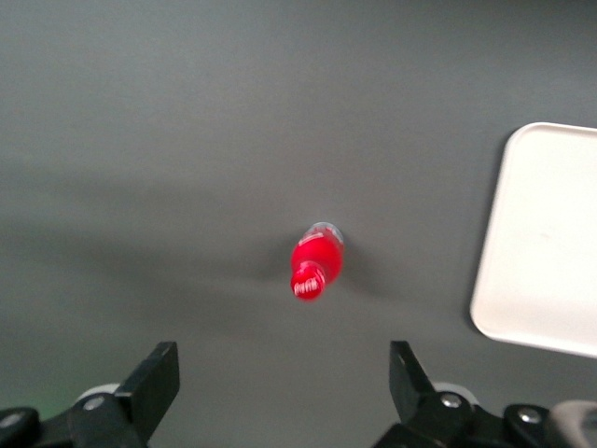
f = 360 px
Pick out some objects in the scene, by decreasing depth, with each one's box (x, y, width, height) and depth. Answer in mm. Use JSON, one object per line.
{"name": "white tray", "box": [471, 123, 126, 234], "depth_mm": 444}
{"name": "red bottle", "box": [291, 222, 53, 79], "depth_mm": 324}

